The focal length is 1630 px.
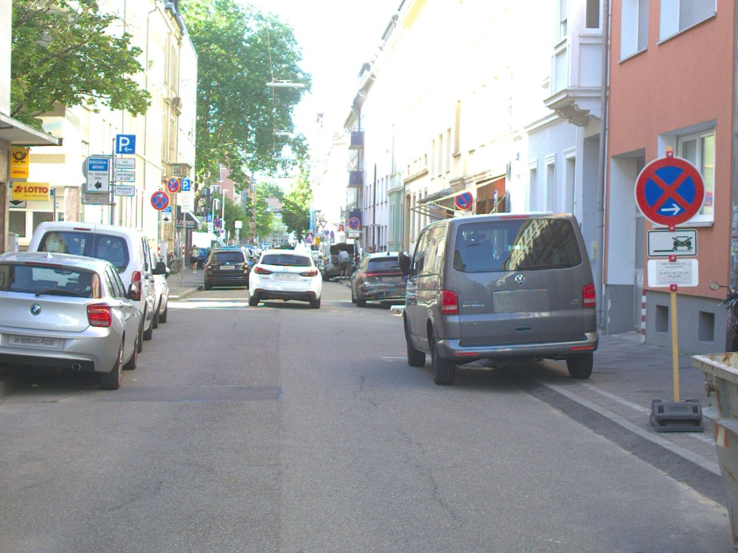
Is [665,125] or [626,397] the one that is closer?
[626,397]

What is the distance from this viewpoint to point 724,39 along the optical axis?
2194cm

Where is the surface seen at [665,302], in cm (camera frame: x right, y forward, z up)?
(451, 2502, -40)

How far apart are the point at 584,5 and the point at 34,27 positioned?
1497cm

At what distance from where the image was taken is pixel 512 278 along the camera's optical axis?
1840 cm

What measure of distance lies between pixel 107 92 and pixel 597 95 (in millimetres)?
19609

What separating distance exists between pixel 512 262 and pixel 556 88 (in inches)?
744

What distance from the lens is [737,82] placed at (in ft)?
70.0

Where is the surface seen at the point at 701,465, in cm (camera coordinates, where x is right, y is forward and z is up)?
(244, 1204, -137)

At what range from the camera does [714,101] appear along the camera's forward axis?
2248cm

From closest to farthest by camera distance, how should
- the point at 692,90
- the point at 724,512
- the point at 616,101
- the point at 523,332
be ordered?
the point at 724,512 → the point at 523,332 → the point at 692,90 → the point at 616,101

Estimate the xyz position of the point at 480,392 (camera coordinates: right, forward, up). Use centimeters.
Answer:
(125, 1838, -129)

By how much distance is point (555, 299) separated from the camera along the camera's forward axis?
18.4m

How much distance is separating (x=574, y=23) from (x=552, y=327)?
44.2 ft

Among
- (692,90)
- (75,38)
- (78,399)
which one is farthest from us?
(75,38)

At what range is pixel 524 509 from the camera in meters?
9.93

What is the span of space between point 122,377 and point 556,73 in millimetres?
21075

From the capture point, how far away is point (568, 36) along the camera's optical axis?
35.8 m

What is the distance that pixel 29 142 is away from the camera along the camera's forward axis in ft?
119

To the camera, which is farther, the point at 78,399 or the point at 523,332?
the point at 523,332

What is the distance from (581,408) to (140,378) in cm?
552

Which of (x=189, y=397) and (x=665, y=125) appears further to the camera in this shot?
(x=665, y=125)

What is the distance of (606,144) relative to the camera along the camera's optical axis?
3120 centimetres
